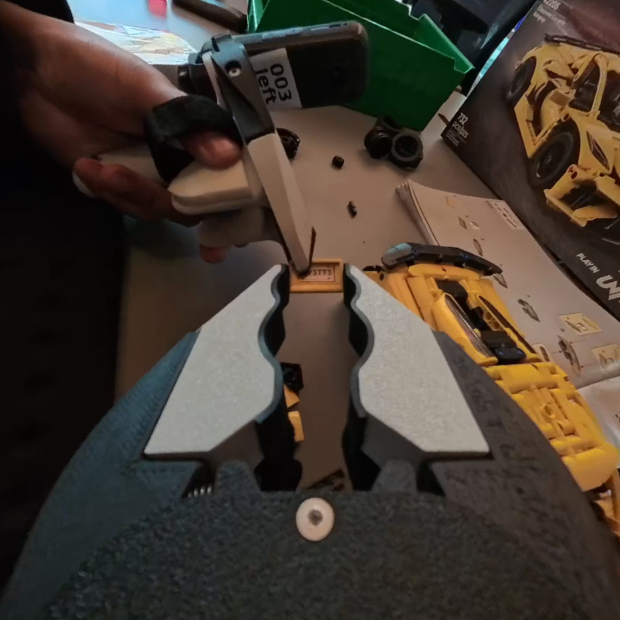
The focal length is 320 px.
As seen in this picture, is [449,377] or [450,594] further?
[449,377]

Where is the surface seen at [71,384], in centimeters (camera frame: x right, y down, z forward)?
(-10.6, 3.3, 14.6)

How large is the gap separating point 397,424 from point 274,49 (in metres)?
0.234

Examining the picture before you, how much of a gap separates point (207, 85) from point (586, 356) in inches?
14.84

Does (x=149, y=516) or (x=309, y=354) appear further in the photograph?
(x=309, y=354)

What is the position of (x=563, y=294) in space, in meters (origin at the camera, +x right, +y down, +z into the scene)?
(0.288, -0.018, 0.348)

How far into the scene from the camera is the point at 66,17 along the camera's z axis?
19.7cm

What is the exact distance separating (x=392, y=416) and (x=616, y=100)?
491mm

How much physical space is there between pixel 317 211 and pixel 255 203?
0.536 ft

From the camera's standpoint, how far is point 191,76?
0.651 ft

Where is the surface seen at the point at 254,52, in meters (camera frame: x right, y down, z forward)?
(-0.035, -0.166, 0.200)

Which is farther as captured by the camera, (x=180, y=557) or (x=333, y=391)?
(x=333, y=391)

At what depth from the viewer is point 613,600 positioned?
0.044m

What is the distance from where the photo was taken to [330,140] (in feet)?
1.266

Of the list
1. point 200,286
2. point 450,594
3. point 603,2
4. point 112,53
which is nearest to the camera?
point 450,594

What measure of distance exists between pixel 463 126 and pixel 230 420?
1.875 ft

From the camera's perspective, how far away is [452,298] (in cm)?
20.4

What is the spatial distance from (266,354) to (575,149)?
48.7cm

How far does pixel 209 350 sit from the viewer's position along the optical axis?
3.50 inches

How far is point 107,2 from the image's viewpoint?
0.386m

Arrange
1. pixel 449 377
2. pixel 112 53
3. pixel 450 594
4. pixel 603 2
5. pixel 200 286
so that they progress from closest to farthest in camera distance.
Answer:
pixel 450 594
pixel 449 377
pixel 112 53
pixel 200 286
pixel 603 2

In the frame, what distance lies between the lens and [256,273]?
237 mm

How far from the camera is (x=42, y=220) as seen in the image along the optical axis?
0.596 feet
